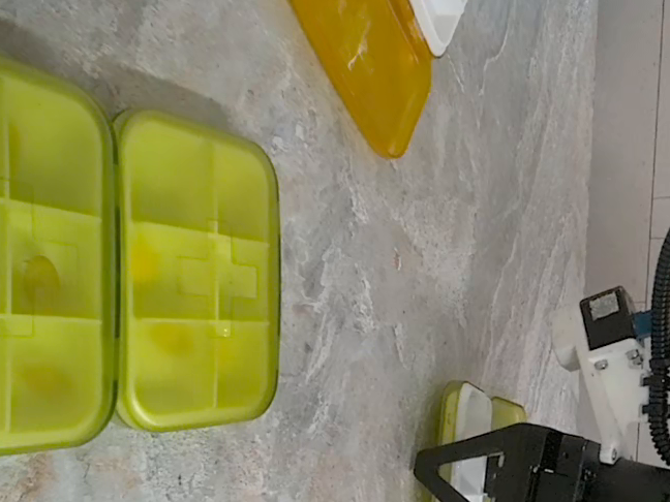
From the viewpoint of this photo, the spot at pixel (358, 232) is 34.2 cm away.
Measured from the camera, the farther of the spot at pixel (338, 189) and the spot at pixel (169, 263) is the spot at pixel (338, 189).
The spot at pixel (561, 493) and the spot at pixel (169, 263) are 22.8 cm apart.
